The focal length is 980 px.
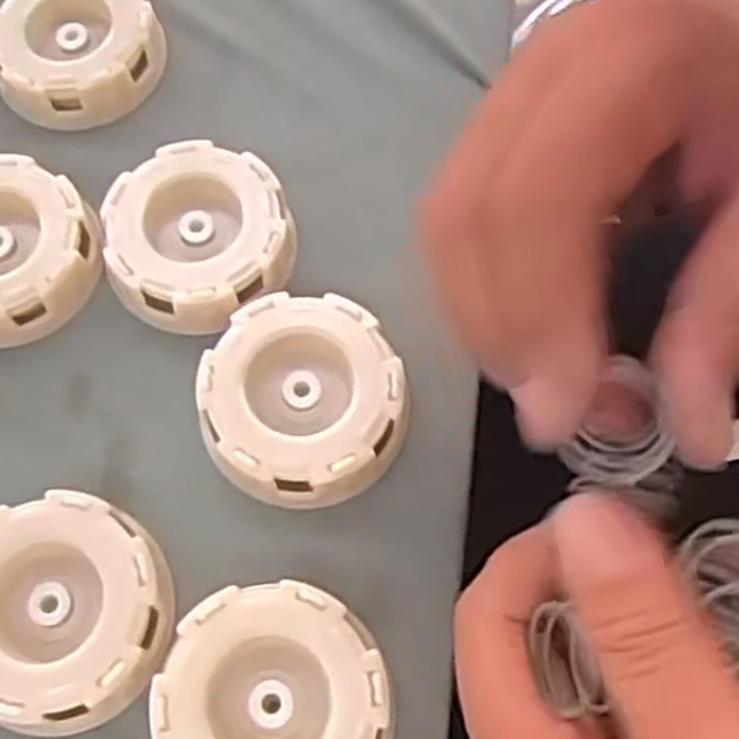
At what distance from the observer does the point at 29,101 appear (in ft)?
1.09

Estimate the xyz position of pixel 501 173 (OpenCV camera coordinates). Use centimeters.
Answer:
(2.7, -4.0, 19.9)

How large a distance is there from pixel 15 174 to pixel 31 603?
13.8cm

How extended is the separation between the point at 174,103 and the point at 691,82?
20.4cm

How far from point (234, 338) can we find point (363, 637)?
0.09 metres

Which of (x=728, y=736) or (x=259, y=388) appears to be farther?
(x=259, y=388)

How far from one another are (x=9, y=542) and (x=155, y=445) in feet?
0.17

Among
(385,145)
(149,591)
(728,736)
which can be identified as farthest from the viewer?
(385,145)

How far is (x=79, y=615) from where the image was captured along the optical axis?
271 mm

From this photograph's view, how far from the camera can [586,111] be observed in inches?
7.61

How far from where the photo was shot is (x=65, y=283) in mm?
301

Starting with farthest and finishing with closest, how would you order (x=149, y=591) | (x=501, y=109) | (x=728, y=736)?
(x=149, y=591)
(x=501, y=109)
(x=728, y=736)

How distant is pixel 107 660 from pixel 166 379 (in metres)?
0.09

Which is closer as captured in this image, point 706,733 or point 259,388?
point 706,733

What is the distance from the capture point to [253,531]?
0.957 feet

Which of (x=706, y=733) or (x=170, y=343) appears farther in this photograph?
(x=170, y=343)

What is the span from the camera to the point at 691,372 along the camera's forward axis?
0.20 meters

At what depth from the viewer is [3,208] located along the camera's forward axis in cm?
31.3

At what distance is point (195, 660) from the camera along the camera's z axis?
258 millimetres

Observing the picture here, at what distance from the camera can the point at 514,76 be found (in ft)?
0.69

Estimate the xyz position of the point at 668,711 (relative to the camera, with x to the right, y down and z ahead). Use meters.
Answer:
(0.055, 0.063, 0.190)

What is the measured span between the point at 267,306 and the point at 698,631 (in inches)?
6.10

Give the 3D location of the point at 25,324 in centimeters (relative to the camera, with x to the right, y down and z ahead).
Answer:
(-11.0, -1.4, 30.5)
